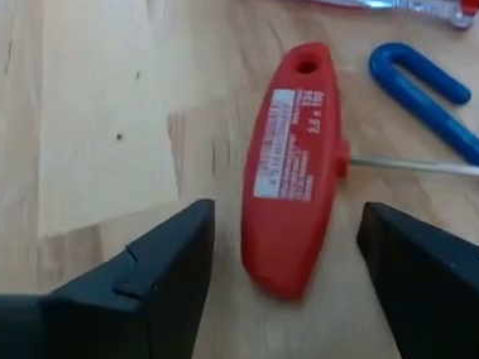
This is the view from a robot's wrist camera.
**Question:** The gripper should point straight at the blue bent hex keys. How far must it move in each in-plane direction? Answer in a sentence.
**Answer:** Pointing the fingers straight at the blue bent hex keys calls for a shift of 0.050 m right and 0.020 m up.

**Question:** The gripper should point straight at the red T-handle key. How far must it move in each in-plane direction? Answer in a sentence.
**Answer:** Pointing the fingers straight at the red T-handle key calls for a shift of 0.002 m left and 0.014 m up.

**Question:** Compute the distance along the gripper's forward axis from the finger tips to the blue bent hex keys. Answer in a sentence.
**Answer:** The forward distance from the fingertips along the approach axis to the blue bent hex keys is 0.009 m.

